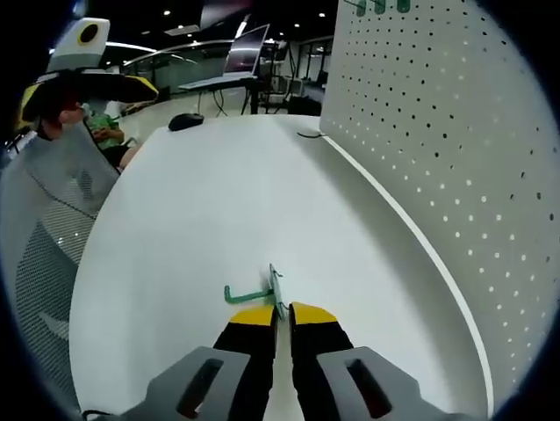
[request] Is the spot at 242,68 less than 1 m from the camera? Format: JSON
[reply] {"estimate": true}
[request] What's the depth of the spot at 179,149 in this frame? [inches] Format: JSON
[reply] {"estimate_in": 12.1}
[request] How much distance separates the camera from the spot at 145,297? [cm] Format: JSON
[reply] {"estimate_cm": 11.2}
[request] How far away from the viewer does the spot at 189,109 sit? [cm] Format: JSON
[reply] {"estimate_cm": 345.1}
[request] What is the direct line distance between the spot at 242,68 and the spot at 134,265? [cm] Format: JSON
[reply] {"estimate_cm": 78.6}
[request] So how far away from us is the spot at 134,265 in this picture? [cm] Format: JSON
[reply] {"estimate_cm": 13.1}
